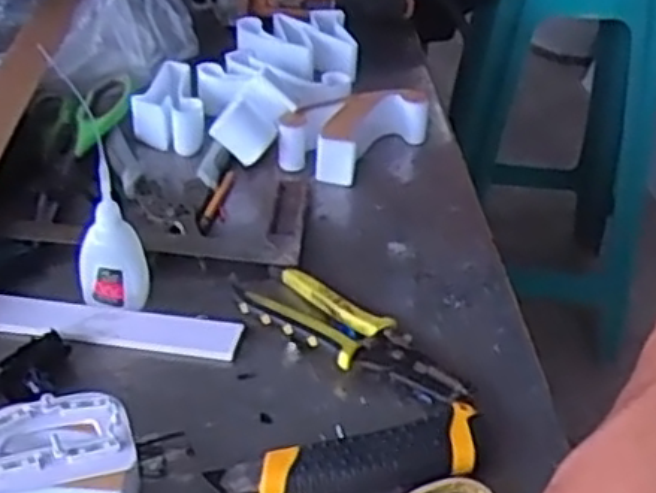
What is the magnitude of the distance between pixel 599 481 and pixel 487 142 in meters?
1.27

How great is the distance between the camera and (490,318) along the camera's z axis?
64.4 centimetres

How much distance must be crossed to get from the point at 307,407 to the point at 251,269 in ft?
0.43

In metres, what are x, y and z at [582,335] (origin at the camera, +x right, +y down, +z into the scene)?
(0.445, 0.156, 1.639)

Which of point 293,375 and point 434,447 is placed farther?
point 293,375

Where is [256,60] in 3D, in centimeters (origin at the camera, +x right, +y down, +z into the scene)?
(-6.5, -16.9, 83.6)

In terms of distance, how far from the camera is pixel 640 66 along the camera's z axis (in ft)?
4.72

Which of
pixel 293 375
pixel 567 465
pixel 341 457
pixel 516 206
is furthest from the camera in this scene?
pixel 516 206

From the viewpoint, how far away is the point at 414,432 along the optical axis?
530mm

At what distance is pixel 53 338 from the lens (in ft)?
1.93

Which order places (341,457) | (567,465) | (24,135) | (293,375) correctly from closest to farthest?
(567,465) → (341,457) → (293,375) → (24,135)

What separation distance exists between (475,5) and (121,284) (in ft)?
3.12

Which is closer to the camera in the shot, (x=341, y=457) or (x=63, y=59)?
(x=341, y=457)

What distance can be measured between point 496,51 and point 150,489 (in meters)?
1.09

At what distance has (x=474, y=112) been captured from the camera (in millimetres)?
1508

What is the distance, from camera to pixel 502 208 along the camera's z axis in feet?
6.08

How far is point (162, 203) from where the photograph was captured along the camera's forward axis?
71.3 centimetres

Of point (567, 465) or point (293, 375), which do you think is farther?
point (293, 375)

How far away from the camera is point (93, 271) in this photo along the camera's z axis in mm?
605

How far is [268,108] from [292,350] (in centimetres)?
25.6

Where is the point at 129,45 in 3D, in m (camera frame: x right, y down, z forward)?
(-0.182, -0.184, 0.837)

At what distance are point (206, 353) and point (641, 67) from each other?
42.39 inches

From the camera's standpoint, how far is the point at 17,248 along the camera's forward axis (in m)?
0.66
